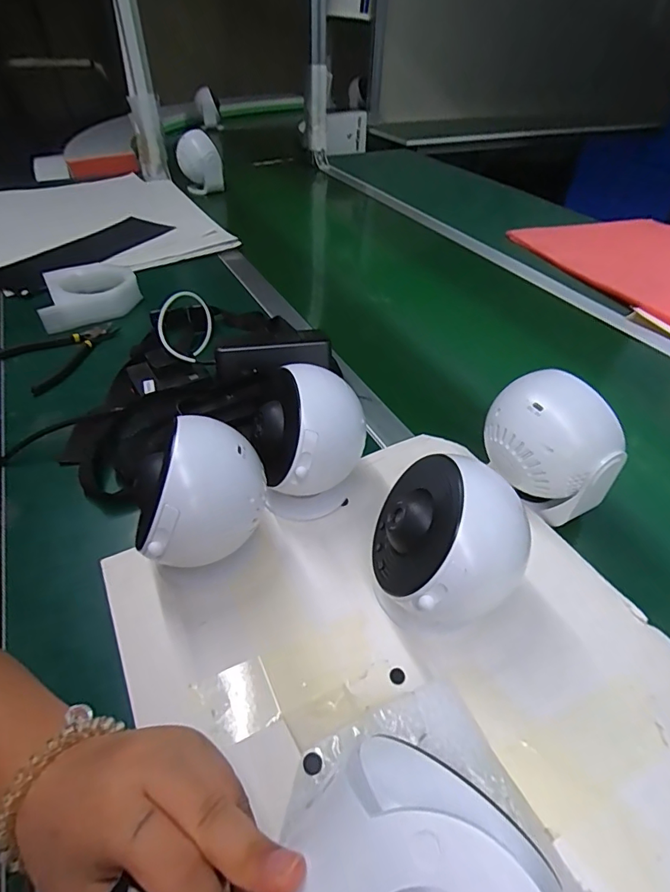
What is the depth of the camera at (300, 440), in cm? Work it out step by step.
Endpoints: (307, 363), (307, 519)
Actual size ≈ 13.1 cm
Apparent size = 519 - 363 = 156 px
Focal length ≈ 470 px
Depth = focal length * actual size / apparent size = 470 * 13.1 / 156 = 39.5 cm
